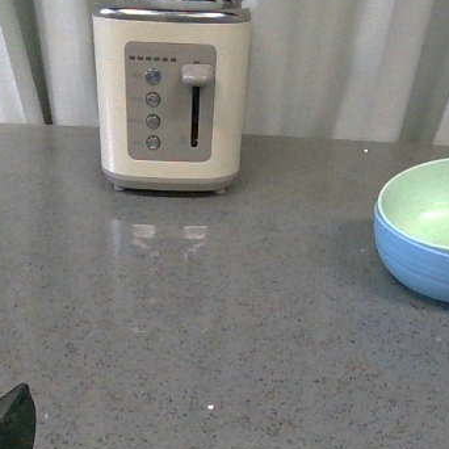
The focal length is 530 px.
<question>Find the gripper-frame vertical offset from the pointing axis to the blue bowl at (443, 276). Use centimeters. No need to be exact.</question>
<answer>11 centimeters down</answer>
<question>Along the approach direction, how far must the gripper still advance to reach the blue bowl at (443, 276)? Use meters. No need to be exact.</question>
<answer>About 0.25 meters</answer>
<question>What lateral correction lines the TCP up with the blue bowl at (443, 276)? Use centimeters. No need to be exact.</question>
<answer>17 centimeters to the right</answer>
